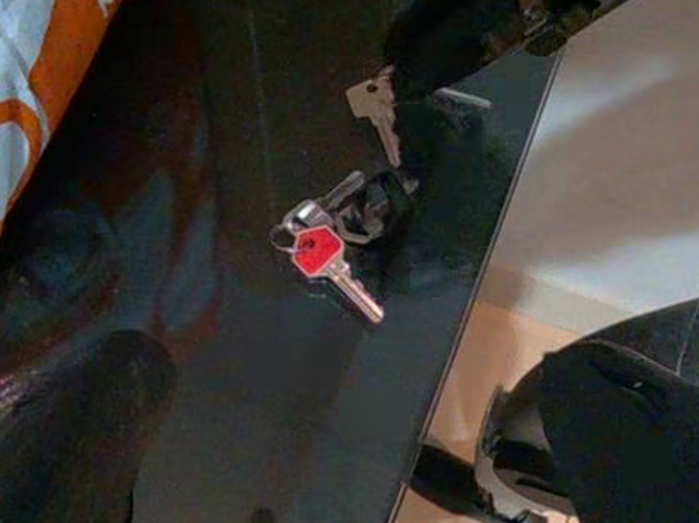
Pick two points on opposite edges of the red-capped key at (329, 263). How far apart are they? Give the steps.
True size ≈ 5.3 cm
Edges: (298, 232), (382, 316)
Size in the image = √((382 − 298)² + (316 − 232)²) = 119 px
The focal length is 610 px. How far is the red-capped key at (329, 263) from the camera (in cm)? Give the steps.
Depth = focal length × true size ÷ size in the image = 610 × 5.3 ÷ 119 = 27.2 cm
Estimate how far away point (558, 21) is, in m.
0.219
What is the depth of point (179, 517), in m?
0.237
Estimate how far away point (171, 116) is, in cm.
30.5
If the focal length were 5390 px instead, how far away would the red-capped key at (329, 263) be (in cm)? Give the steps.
Depth = focal length × true size ÷ size in the image = 5390 × 5.3 ÷ 119 = 240.1 cm
